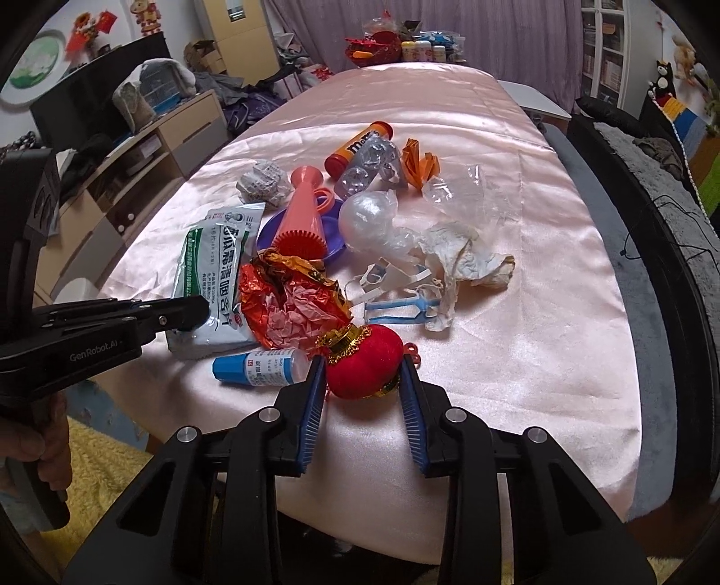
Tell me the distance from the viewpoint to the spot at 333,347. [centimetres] ~11.4 centimetres
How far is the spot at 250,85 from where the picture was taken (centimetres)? ~146.5 centimetres
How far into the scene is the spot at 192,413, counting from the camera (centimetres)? ~13.8 centimetres
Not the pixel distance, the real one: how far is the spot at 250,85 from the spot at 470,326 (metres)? ~2.201 metres
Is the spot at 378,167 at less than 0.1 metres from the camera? Nope
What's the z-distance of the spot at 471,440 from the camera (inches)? ~2.5 inches
